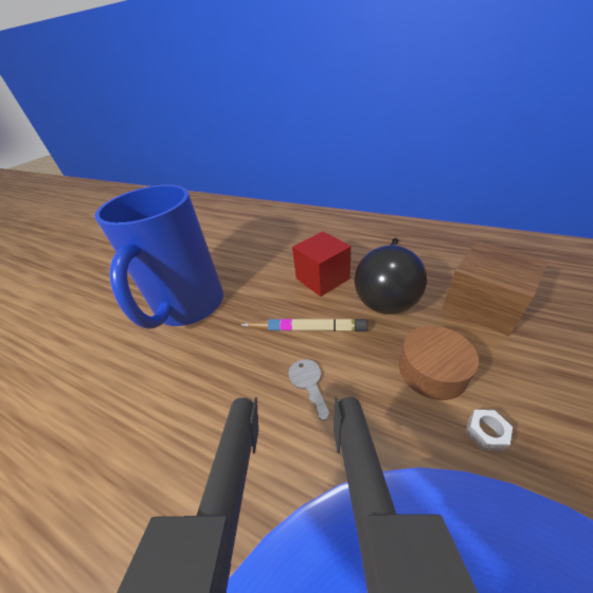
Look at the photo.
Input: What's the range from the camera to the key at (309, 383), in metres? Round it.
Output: 0.20m
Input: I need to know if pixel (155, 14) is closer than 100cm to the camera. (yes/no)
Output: Yes
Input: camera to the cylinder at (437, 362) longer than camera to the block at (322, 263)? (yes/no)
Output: No
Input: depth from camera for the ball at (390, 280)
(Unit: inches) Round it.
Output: 8in
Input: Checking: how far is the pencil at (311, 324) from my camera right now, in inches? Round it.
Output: 9in
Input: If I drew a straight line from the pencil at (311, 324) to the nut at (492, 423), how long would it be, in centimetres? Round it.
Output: 13cm
